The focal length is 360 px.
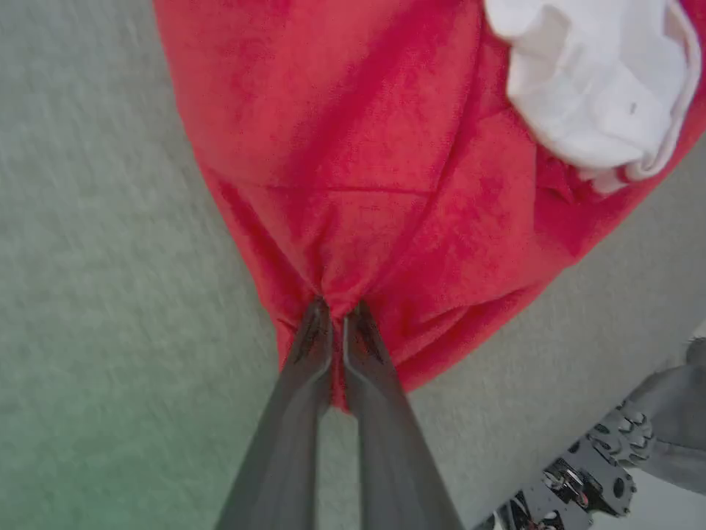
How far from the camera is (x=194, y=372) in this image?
0.094 metres

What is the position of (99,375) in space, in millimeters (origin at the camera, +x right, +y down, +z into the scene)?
(-60, 26, 84)

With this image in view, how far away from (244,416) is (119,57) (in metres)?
0.097

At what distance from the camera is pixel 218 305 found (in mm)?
96

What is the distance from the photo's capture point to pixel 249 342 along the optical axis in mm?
100

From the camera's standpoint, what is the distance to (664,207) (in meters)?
0.206

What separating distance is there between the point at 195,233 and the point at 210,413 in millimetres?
47

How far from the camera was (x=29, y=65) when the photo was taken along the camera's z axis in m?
0.076

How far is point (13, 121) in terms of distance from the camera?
0.075 meters

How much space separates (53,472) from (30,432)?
0.011m

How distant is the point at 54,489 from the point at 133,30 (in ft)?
0.369

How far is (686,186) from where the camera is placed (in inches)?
8.45

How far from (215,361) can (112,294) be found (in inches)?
1.17

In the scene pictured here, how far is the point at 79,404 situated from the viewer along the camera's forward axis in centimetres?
8.5

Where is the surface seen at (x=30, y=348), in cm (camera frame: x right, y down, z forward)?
(-7.3, 1.9, 8.0)

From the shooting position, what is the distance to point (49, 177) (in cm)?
7.9

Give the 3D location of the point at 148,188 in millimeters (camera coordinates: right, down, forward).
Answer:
(-50, -19, 88)
